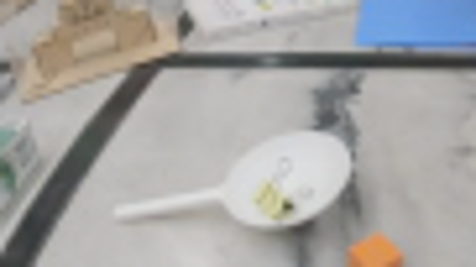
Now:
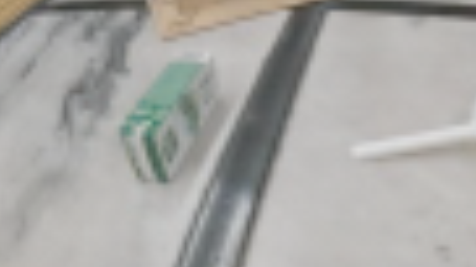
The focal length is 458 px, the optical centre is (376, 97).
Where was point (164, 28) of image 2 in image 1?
[25, 92]
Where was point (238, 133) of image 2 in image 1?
[42, 192]
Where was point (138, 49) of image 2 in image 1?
[3, 112]
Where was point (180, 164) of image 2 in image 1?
out of view
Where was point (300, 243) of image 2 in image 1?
out of view
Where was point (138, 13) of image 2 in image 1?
[15, 75]
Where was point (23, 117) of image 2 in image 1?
out of view
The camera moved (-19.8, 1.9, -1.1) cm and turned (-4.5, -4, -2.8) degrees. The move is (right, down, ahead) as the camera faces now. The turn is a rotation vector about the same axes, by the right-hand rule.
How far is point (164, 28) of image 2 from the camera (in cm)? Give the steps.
In image 1: (25, 92)
Lens distortion: too large to triangulate
Depth ≈ 58.5 cm
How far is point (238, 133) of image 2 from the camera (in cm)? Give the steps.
In image 1: (42, 192)
Lens distortion: too large to triangulate
Depth ≈ 41.9 cm
